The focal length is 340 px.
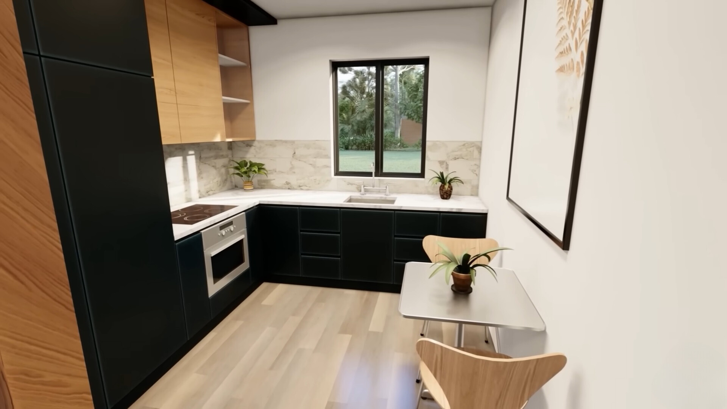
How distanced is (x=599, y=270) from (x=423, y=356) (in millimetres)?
618

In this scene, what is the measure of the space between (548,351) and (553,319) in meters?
0.16

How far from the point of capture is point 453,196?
3.47m

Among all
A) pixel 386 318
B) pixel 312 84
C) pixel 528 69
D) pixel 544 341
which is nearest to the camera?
pixel 544 341

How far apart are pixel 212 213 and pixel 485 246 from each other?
2115mm

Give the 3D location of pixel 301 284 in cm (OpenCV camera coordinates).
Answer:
(-64, 82, 351)

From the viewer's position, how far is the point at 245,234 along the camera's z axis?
3.05m

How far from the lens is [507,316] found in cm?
148

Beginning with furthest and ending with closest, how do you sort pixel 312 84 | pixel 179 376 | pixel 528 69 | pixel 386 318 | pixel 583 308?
pixel 312 84, pixel 386 318, pixel 179 376, pixel 528 69, pixel 583 308

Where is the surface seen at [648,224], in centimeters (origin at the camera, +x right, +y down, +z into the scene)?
(68, 5, 81)

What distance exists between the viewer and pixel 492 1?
3.00 metres

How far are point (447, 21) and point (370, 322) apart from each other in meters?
2.83

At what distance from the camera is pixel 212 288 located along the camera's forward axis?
8.63 feet

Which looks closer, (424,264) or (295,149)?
(424,264)

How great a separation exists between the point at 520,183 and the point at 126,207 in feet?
7.08

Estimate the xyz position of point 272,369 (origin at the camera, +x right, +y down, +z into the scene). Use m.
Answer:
(-0.61, 1.10, 2.27)

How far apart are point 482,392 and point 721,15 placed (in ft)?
3.76

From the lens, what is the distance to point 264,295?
130 inches

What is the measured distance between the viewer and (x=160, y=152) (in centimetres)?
210

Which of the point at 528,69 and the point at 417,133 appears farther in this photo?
the point at 417,133

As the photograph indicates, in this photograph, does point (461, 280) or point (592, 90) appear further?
point (461, 280)

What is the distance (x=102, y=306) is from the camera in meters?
1.70

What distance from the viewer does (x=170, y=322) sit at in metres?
2.20
